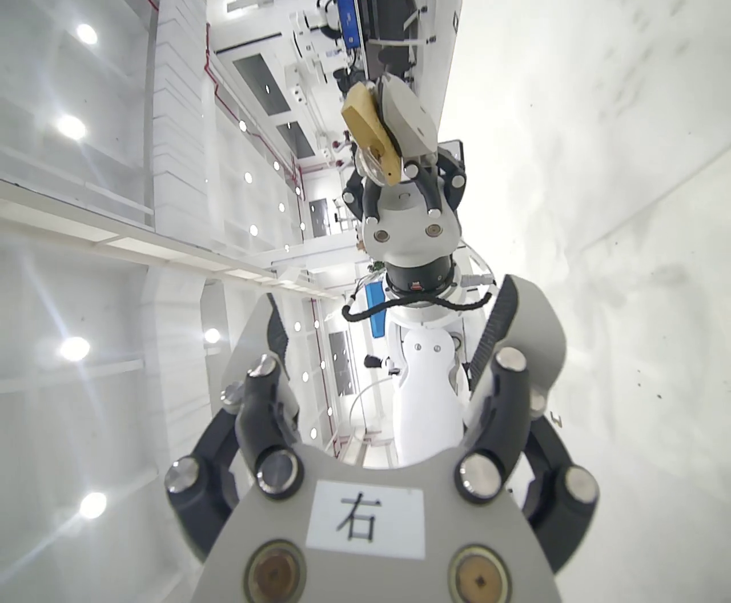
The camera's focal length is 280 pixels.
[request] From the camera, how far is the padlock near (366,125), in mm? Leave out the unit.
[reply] 132
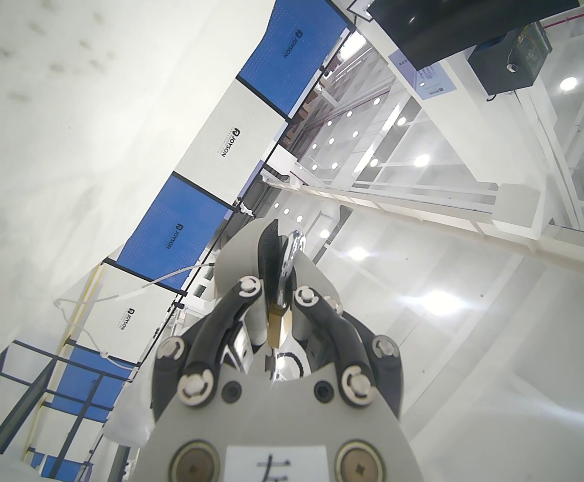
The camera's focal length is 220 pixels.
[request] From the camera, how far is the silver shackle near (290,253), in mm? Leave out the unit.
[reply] 119
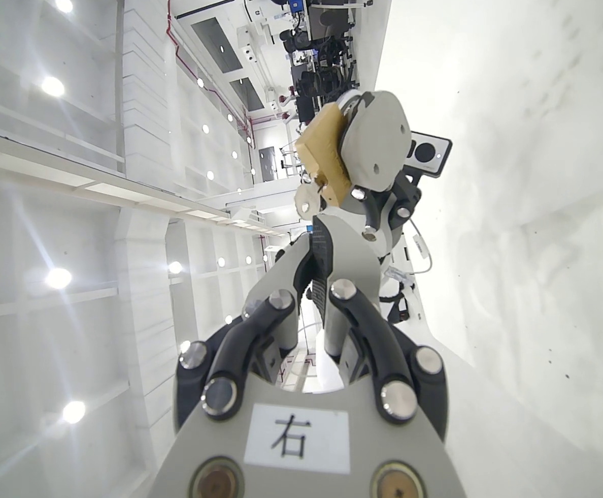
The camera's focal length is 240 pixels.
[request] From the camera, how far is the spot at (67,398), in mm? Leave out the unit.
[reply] 2693
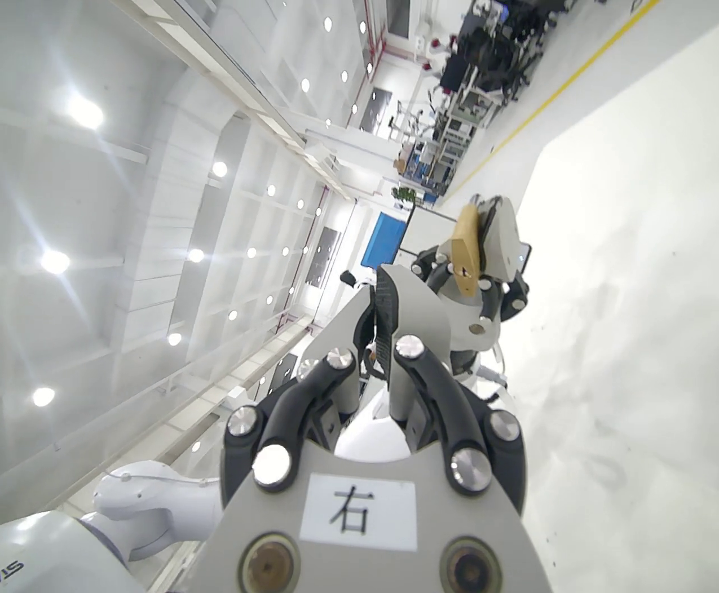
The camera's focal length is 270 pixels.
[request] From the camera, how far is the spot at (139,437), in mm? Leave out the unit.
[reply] 4116
